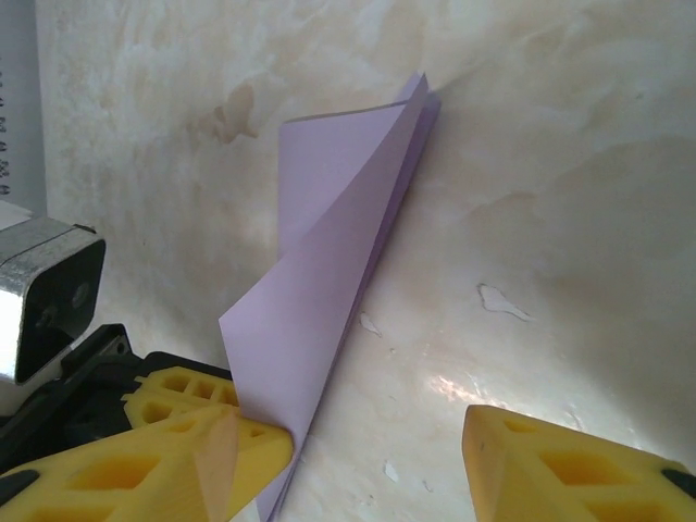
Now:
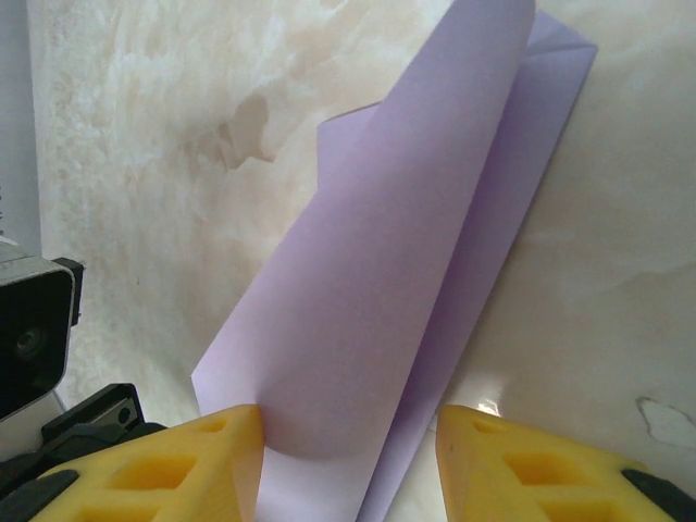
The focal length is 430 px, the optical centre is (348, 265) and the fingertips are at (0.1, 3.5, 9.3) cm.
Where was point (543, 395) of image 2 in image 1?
[426, 290]
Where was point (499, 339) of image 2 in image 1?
[400, 256]
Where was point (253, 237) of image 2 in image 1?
[242, 197]
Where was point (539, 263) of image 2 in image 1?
[425, 203]
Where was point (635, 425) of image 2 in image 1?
[476, 302]
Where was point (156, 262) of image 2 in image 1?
[160, 225]
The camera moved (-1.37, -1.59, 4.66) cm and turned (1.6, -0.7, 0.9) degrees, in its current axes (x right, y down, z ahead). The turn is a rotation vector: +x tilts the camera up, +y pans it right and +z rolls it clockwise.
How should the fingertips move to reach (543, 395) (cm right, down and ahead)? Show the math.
In image 1: (426, 290)
Lens distortion: small
Without the rotation = (426, 290) rotated by (-1.6, 0.7, -0.9) degrees = (432, 301)
Parallax in x = 432 - 543 = -111 px
Pixels from centre = 432 - 348 = 84 px
Depth = (focal length * move right - pixels from centre * move ahead) / parallax = (430 * (-1.37) - 84 * 4.66) / (-111) = (-589.1 - 391.44) / (-111) = -980.54 / (-111) = 8.8 cm
Right of the camera = (x - centre x) * depth / focal length = (543 - 348) * 8.8 / 430 = 4.0 cm
Down from the camera = (y - centre y) * depth / focal length = (395 - 265) * 8.8 / 430 = 2.7 cm
From the fingertips = (right, down, depth) - fingertips = (4.0, 2.7, 8.8) - (0.1, 3.5, 9.3) = (3.9, -0.8, -0.5) cm
Between the fingers? maybe
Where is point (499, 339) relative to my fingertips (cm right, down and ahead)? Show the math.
In image 1: (400, 256)
Lens distortion: small
Without the rotation = (400, 256) rotated by (-1.6, 0.7, -0.9) degrees = (405, 267)
Parallax in x = 405 - 499 = -94 px
Pixels from centre = 405 - 348 = 57 px
Depth = (focal length * move right - pixels from centre * move ahead) / parallax = (430 * (-1.37) - 57 * 4.66) / (-94) = (-589.1 - 265.62) / (-94) = -854.72 / (-94) = 9.1 cm
Right of the camera = (x - centre x) * depth / focal length = (499 - 348) * 9.1 / 430 = 3.2 cm
Down from the camera = (y - centre y) * depth / focal length = (339 - 265) * 9.1 / 430 = 1.6 cm
From the fingertips = (right, down, depth) - fingertips = (3.2, 1.6, 9.1) - (0.1, 3.5, 9.3) = (3.1, -1.9, -0.2) cm
Between the fingers? no
